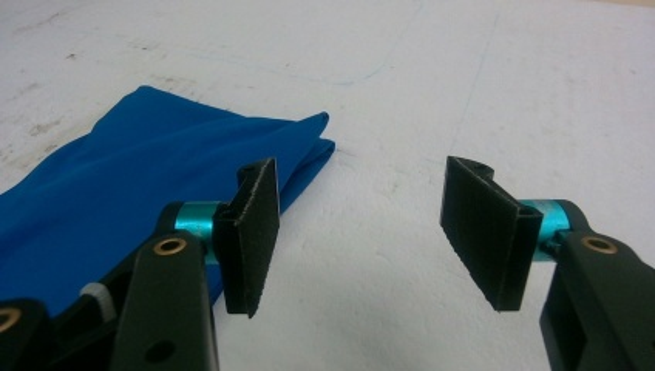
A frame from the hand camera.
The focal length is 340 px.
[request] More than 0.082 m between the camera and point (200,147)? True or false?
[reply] true
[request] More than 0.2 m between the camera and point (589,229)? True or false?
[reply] false
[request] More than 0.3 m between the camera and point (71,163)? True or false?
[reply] false
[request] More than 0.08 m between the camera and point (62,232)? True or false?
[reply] true
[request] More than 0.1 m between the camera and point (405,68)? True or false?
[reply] true
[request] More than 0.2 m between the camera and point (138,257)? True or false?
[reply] false
